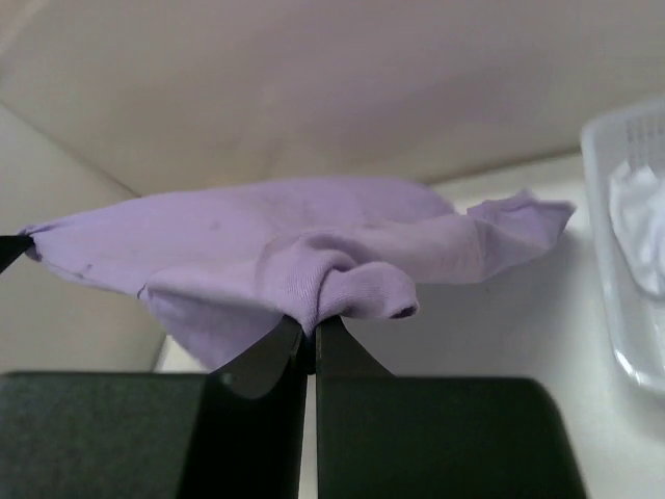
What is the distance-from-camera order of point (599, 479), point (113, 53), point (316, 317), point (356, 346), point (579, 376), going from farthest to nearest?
1. point (113, 53)
2. point (579, 376)
3. point (599, 479)
4. point (316, 317)
5. point (356, 346)

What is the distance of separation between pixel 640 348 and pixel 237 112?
638 mm

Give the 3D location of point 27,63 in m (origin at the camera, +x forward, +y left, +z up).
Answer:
(0.673, 0.510, 0.321)

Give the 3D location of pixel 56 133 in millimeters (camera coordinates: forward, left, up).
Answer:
(835, 573, 254)

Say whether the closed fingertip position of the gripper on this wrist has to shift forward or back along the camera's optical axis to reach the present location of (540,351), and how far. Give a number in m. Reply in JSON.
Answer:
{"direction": "forward", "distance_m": 0.361}

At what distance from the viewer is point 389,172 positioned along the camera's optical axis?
735 millimetres

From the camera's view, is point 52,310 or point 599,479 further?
point 52,310

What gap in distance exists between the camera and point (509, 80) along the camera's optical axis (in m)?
0.53

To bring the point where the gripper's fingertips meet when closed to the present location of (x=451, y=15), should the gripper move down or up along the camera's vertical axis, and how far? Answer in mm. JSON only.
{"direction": "up", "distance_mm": 300}

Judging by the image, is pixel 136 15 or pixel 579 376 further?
pixel 136 15

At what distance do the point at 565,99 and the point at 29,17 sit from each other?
771 millimetres

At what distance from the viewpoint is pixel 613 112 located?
1.675 ft

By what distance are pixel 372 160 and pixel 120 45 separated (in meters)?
0.43

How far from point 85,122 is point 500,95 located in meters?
0.74

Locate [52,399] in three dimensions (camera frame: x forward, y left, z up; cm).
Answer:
(3.2, 2.3, -1.2)

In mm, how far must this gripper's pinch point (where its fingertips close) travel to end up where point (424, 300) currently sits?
510

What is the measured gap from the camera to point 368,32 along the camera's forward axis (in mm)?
513

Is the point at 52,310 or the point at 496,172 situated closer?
the point at 496,172

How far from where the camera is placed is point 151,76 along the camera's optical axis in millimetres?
644

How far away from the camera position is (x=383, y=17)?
491 mm

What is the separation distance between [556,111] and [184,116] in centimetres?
59.3

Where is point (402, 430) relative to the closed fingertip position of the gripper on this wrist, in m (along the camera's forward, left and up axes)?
(-0.119, -0.012, 0.003)

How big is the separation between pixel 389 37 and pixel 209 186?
1.730ft

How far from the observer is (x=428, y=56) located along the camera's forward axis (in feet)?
1.73

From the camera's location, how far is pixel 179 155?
2.679 ft

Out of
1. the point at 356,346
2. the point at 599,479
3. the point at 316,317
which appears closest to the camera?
the point at 356,346

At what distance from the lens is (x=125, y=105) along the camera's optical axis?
0.71 meters
